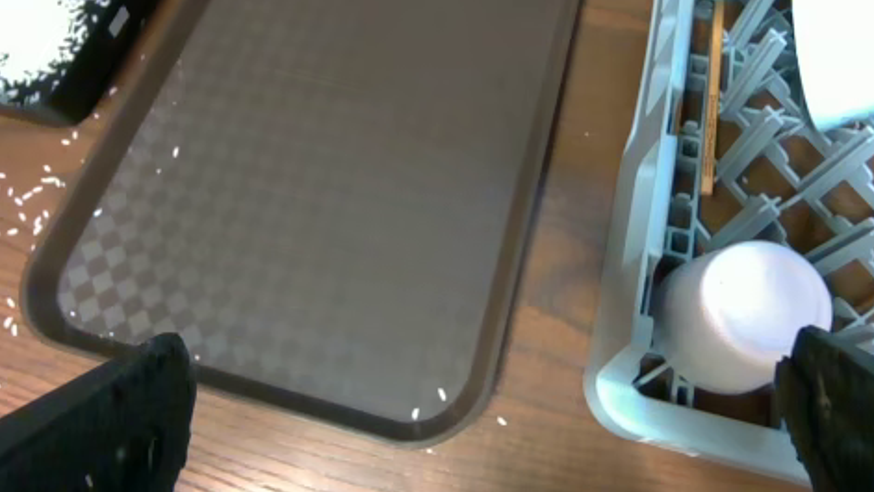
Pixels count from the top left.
Is the black tray at (294, 218) still farther away than 50 centimeters along the line the tool tip is pointing? Write 1 for yes and 0 for no. Answer: 0
Say whether the arm needs to shift left or right to align with the black tray at (294, 218). Answer: Going by the photo, left.
